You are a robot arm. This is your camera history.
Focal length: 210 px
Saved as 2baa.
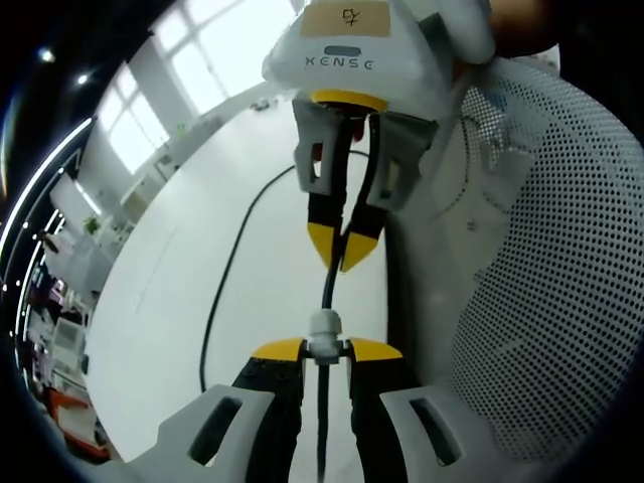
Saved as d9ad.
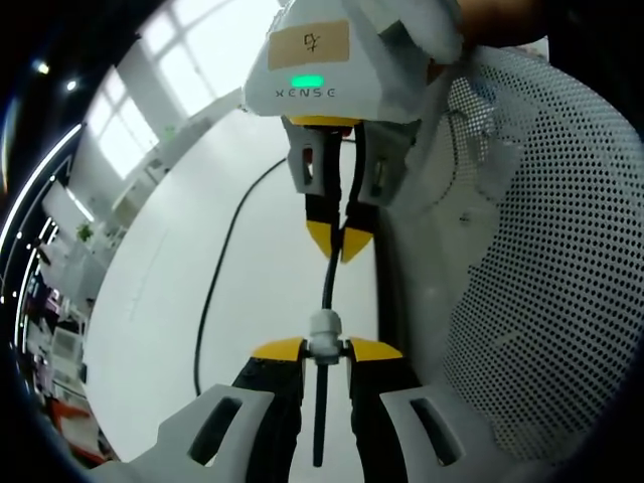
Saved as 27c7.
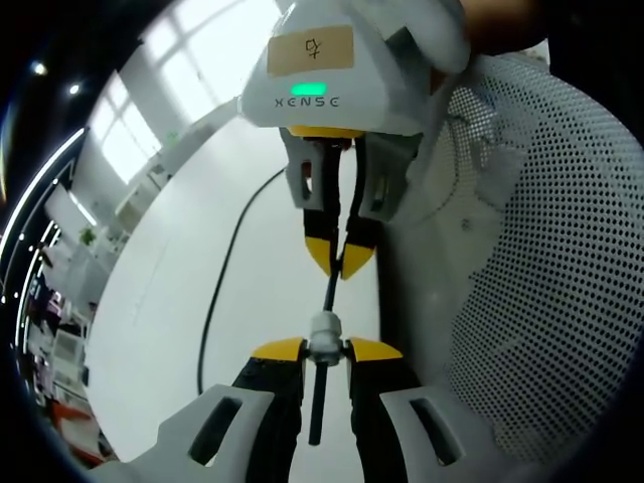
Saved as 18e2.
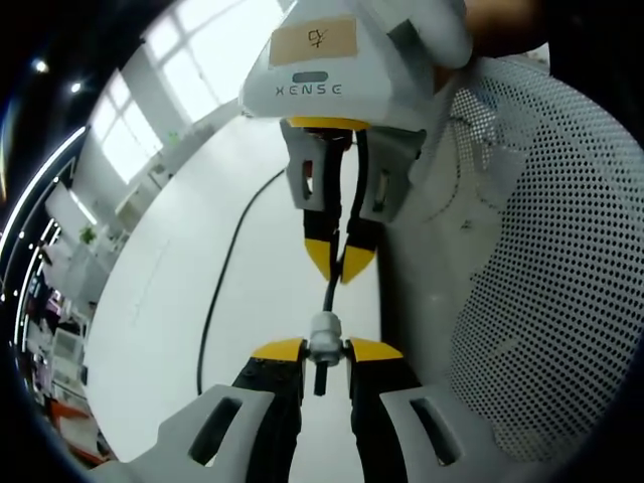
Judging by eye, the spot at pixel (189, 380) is 0.221 m from the camera.
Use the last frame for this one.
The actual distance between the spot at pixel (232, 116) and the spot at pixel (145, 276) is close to 2.142 m.
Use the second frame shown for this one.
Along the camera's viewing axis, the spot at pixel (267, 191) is 0.419 m out.
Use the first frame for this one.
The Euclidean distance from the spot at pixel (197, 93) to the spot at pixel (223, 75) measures 0.382 m.
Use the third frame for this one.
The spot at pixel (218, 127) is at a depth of 1.940 m.
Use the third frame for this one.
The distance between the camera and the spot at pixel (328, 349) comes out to 0.103 m.
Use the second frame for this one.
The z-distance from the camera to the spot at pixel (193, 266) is 0.358 m.
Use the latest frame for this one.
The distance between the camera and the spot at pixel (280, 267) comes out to 0.305 m.
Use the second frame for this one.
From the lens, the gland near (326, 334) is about 0.111 m away.
